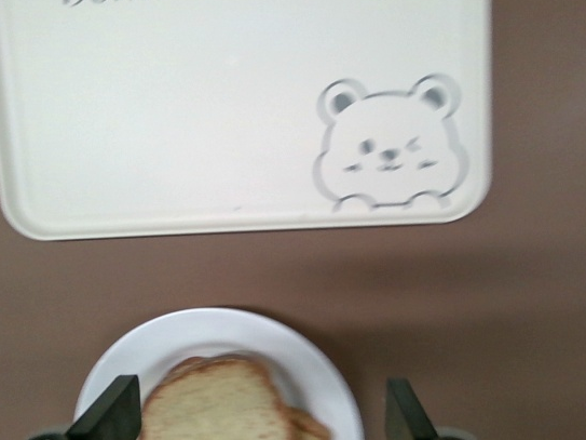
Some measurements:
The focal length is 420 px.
### Depth reading at pixel column 332, row 226?
A. 34cm B. 20cm
A.

### Depth reading at pixel column 531, row 328?
A. 98cm B. 33cm C. 57cm D. 167cm
B.

### Depth reading at pixel column 376, row 74?
A. 32cm B. 16cm C. 8cm
A.

